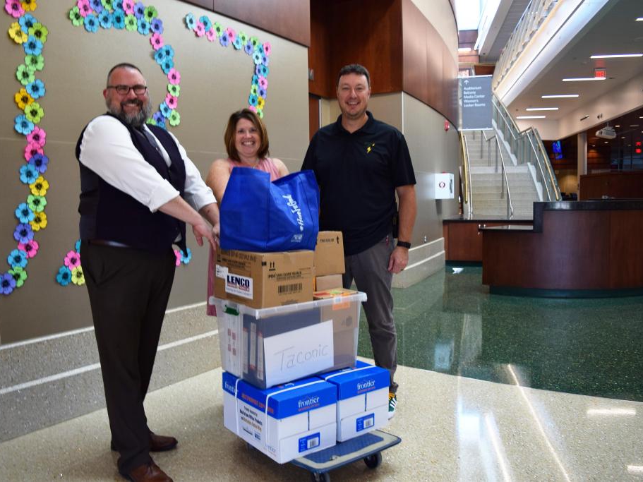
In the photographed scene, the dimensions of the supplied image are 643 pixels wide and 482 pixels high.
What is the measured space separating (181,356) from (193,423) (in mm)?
730

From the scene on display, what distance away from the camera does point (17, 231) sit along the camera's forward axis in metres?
2.62

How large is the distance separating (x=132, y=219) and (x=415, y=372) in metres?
2.21

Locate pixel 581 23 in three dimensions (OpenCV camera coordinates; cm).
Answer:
(470, -394, 1020)

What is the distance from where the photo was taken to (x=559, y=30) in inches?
461

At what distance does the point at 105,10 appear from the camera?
9.80 ft

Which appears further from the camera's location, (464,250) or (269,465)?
(464,250)

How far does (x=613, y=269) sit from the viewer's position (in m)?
6.22

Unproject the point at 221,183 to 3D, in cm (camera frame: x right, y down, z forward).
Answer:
(-46, -27, 256)

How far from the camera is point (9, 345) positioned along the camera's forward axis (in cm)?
258

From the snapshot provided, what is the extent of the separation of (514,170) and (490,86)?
2990mm

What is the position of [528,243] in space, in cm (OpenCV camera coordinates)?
(233, 3, 634)

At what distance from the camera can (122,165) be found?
6.29 feet

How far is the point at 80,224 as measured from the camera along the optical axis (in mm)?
2094

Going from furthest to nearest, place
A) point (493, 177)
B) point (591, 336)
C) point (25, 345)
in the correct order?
point (493, 177), point (591, 336), point (25, 345)

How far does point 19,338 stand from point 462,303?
4.47 m

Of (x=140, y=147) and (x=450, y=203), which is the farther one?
(x=450, y=203)

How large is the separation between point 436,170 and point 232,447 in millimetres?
7370

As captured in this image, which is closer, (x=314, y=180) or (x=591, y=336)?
(x=314, y=180)

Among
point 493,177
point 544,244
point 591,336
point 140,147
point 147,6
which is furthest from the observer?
point 493,177

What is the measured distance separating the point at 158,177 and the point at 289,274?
581 mm

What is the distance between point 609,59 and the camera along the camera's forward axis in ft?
41.2

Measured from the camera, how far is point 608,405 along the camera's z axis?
2.97 metres
